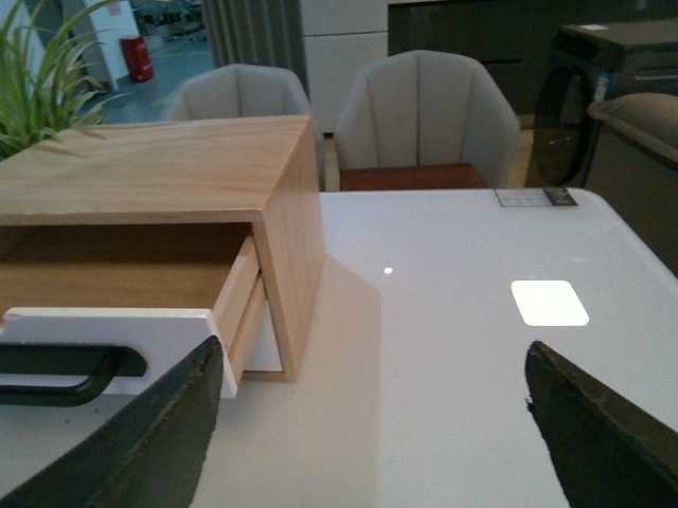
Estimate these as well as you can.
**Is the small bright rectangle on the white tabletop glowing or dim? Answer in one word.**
Glowing

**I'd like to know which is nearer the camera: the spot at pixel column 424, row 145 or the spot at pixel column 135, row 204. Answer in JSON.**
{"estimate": "spot at pixel column 135, row 204"}

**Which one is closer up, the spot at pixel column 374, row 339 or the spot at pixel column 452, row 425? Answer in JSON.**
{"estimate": "spot at pixel column 452, row 425"}

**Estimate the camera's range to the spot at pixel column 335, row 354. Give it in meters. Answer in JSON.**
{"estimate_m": 0.500}

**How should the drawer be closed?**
Push its front panel gently and straight back into the box.

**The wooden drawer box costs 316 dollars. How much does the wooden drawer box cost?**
The wooden drawer box costs 316 dollars.

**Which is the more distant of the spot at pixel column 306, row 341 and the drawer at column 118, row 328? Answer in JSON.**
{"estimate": "spot at pixel column 306, row 341"}

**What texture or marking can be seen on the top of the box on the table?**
It has a light wood grain.

